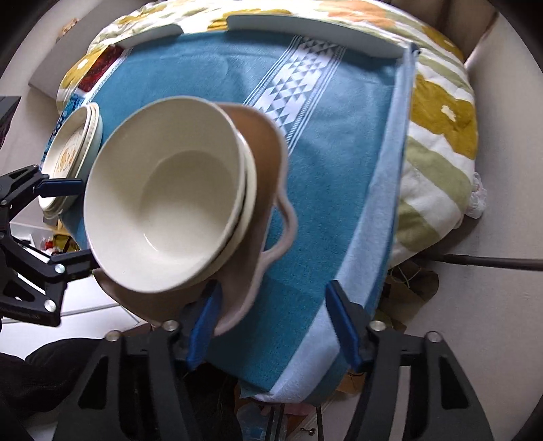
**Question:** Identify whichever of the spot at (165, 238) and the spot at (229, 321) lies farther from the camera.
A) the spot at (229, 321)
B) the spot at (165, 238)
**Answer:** B

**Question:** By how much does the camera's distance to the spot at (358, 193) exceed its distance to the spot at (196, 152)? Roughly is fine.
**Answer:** 23 millimeters

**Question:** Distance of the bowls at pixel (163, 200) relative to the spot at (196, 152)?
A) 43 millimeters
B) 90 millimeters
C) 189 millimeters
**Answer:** A

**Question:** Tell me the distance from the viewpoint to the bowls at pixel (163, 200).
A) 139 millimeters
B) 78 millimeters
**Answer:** A

